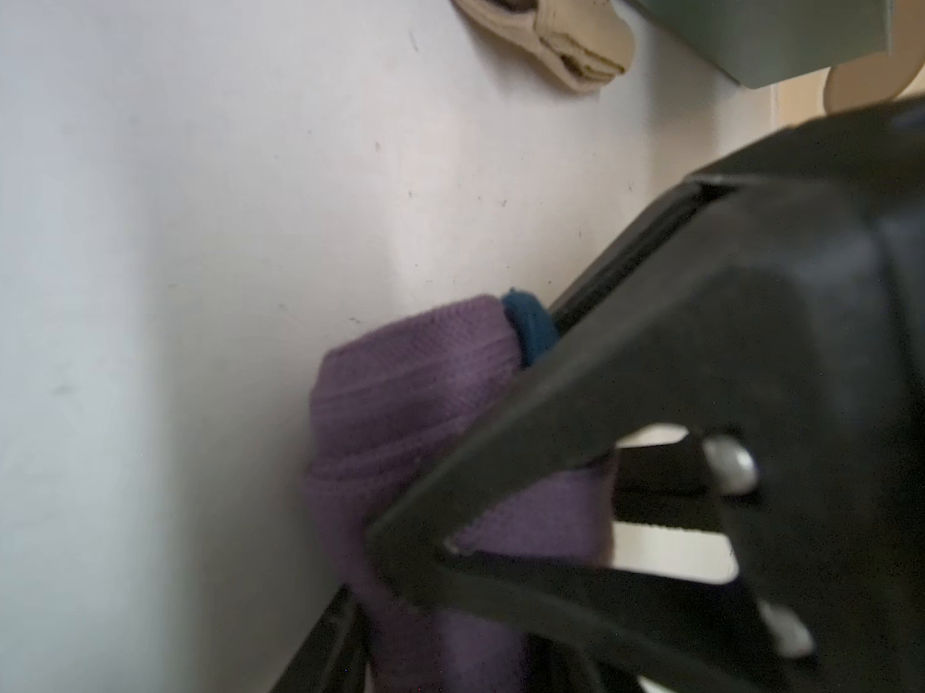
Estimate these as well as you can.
<question>If someone who confuses left with right were asked to point at the object on the right here, which would they point at, the purple sock at (406, 385) or the tan sock at (572, 30)?</question>
<answer>the purple sock</answer>
<question>If the purple sock at (406, 385) drifted to the right in the image, would it gain clearance from the tan sock at (572, 30)?</question>
<answer>no</answer>
<question>Suppose the image is mirrored top-to-bottom; is the tan sock at (572, 30) then positioned higher in it than the purple sock at (406, 385)?</question>
<answer>no</answer>
